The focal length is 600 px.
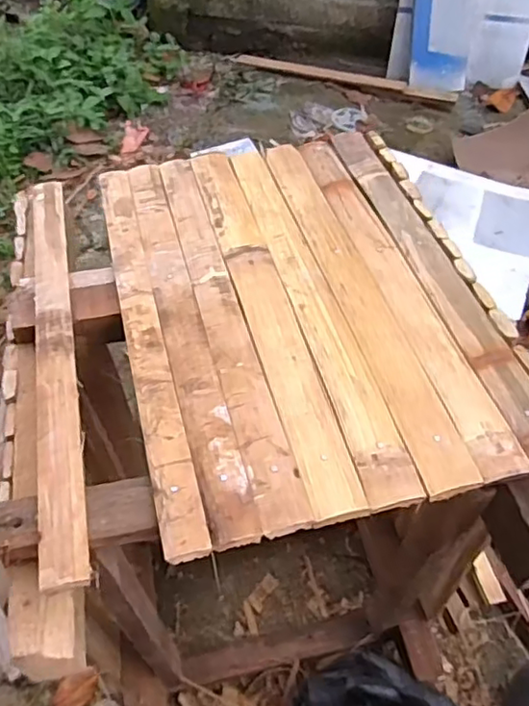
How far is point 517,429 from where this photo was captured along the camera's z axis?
15.96 inches

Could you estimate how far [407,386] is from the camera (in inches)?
16.64

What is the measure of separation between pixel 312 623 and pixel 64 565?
554mm

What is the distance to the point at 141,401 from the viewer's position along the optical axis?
1.363 feet

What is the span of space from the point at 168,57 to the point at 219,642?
1400mm

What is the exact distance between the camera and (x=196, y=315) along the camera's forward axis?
46.2 cm

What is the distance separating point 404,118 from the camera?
1407 mm

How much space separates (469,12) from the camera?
1423 mm

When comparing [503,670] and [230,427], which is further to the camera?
[503,670]

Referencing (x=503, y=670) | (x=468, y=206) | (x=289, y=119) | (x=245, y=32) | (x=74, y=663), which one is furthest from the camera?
(x=245, y=32)

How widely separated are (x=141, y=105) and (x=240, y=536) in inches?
54.52

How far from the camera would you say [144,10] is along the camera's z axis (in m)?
1.622

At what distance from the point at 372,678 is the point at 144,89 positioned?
1319 millimetres

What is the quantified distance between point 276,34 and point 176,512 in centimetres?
159.4

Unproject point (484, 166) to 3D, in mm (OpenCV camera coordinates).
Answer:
(507, -433, 1372)

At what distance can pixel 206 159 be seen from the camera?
58.7 centimetres

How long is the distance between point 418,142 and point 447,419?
3.616 feet

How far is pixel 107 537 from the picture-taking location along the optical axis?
0.372 m

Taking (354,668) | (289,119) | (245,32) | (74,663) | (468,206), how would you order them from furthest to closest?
(245,32) > (289,119) > (468,206) > (354,668) > (74,663)

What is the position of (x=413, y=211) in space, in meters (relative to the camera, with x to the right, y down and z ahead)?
(0.134, -0.129, 0.538)

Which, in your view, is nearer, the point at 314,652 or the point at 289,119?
the point at 314,652

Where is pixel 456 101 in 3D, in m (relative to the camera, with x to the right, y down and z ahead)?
(0.472, -0.622, 1.447)
